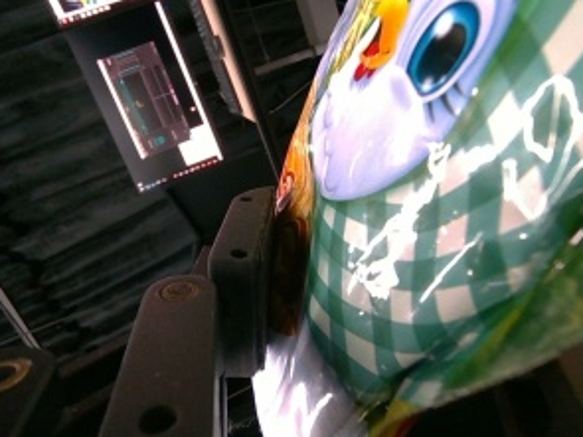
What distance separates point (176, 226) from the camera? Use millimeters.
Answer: Estimated at 2355 mm.
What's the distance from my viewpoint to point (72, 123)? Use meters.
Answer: That's 2.165 m.
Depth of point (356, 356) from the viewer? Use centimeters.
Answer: Depth: 6.8 cm.
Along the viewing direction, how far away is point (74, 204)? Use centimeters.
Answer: Its depth is about 228.8 cm.
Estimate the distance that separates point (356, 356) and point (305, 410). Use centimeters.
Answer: ~2.0 cm
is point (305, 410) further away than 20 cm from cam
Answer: no
